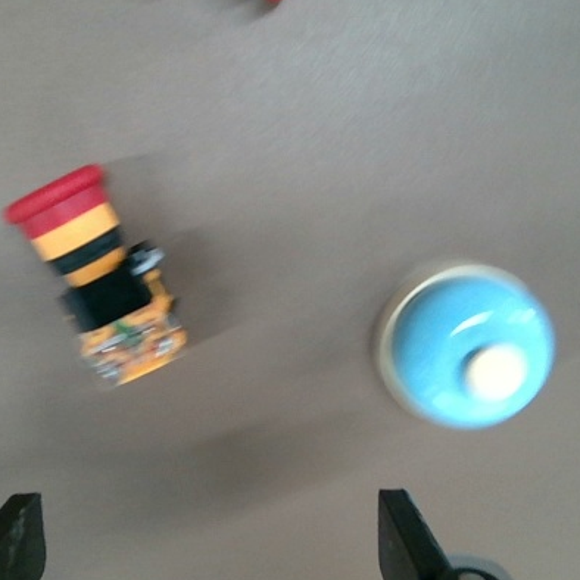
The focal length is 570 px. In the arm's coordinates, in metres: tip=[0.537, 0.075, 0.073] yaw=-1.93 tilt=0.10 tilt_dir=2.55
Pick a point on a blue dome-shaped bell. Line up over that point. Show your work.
Blue dome-shaped bell: pixel (465, 342)
Where the gripper would land: (224, 394)
Gap right in the picture ≈ 0.088 m
Gap up in the picture ≈ 0.033 m
Picture right, in the arm's axes = (cos(yaw), sin(yaw)) = (cos(-1.93), sin(-1.93)) = (-0.352, -0.936)
Picture up, in the arm's axes = (-sin(yaw), cos(yaw)) = (0.936, -0.352)
Move = gap right × picture right + gap up × picture up = 0.088 × (-0.352, -0.936) + 0.033 × (0.936, -0.352) = (0.000, -0.094) m
New position = tip + move = (0.537, 0.075) + (0.000, -0.094) = (0.537, -0.019) m
Distance to move = √(0.000² + (-0.094)²) = 0.094 m
Lined up before the move (within 0.02 m)? 0.094 ≥ 0.02, so no
